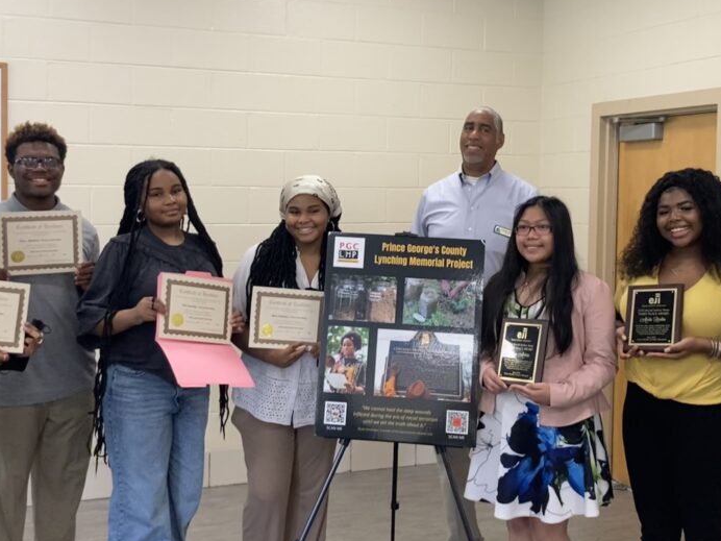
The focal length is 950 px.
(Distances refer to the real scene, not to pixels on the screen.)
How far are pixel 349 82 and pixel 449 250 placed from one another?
2518 millimetres

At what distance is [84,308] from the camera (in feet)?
9.78

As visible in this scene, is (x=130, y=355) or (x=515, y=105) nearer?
(x=130, y=355)

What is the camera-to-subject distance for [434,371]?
2.90 meters

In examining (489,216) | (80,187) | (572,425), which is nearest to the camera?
(572,425)

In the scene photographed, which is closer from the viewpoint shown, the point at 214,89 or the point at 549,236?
the point at 549,236

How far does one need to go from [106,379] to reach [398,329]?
0.96 meters

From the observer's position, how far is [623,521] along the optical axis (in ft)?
14.9

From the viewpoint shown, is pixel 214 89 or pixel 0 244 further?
pixel 214 89

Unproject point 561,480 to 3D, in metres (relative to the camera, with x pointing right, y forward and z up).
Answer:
(0.61, 2.89, -0.63)

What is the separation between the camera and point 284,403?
3156 mm

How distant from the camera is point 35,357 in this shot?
3.17m

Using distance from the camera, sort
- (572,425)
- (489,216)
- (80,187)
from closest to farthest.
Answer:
(572,425), (489,216), (80,187)

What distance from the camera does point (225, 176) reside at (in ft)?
16.4

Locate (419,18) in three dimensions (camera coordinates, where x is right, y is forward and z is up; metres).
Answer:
(0.33, 5.30, 1.42)

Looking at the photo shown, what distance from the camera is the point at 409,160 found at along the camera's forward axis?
211 inches

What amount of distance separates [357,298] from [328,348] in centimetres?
18

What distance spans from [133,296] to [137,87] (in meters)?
2.09

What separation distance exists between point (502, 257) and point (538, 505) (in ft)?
3.80

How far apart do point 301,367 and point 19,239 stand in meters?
0.99

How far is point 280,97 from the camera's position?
5.07 m

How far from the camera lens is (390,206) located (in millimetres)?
5336

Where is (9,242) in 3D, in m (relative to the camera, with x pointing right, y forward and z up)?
(-1.10, 3.02, 0.09)
